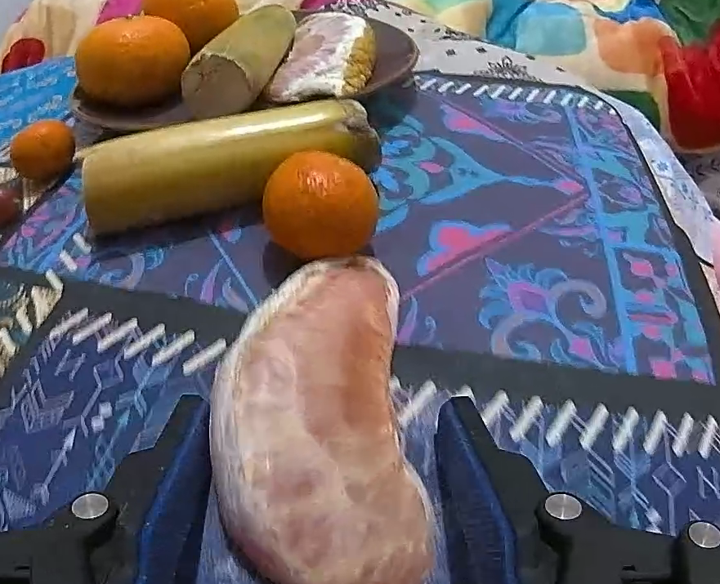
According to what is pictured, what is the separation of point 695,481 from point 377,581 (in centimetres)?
9.2

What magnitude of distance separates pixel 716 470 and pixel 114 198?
21.2 centimetres

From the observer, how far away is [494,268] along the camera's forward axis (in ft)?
0.55

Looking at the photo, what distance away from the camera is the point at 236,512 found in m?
0.09

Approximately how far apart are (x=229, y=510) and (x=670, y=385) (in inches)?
5.05

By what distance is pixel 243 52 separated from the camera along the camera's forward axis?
20.3cm

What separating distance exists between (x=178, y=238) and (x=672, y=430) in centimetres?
17.4

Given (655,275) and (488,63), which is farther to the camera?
(488,63)

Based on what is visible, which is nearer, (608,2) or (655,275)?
(655,275)

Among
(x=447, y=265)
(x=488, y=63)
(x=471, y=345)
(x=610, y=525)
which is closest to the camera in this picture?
(x=610, y=525)

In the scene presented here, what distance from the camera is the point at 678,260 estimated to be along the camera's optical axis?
0.558 ft

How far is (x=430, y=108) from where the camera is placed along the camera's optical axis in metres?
0.25

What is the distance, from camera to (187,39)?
25.4 cm

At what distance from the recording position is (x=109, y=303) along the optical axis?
5.91 inches

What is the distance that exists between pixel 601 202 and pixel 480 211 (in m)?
0.06

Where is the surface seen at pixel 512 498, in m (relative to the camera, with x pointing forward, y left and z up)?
(0.080, -0.027, -0.036)

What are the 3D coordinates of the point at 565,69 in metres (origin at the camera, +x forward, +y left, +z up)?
(0.455, -0.216, 0.227)

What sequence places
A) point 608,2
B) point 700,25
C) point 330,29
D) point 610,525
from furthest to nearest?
point 608,2
point 700,25
point 330,29
point 610,525

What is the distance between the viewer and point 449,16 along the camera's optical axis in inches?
19.06

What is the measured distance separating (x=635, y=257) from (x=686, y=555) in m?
0.13

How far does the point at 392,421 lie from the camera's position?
11.5 cm

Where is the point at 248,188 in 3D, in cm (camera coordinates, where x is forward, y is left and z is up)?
(17.2, 3.9, 3.6)

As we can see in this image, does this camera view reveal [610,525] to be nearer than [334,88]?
Yes
